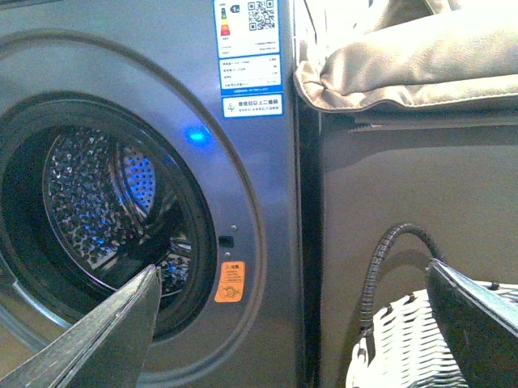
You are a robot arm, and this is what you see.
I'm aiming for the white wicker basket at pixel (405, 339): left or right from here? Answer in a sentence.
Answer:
To grasp the white wicker basket at pixel (405, 339), the jaws have to slide right.
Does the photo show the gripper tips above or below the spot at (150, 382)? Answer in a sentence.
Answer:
In the photo, the gripper tips are above the spot at (150, 382).
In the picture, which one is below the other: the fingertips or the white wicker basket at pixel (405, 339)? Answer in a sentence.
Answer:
The white wicker basket at pixel (405, 339) appears below the fingertips in the picture.
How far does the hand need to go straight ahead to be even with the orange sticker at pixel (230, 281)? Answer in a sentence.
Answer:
The approach depth from the fingertips to the orange sticker at pixel (230, 281) is about 22.2 cm.
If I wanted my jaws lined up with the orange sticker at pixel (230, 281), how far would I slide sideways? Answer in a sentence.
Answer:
In the left-right direction, the orange sticker at pixel (230, 281) is displaced from the claw by 4.5 cm to the left.
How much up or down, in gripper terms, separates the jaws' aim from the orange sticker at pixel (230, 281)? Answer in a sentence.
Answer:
The TCP, moving up or down in the tool frame to center on the orange sticker at pixel (230, 281), needs to go 22.5 cm down.
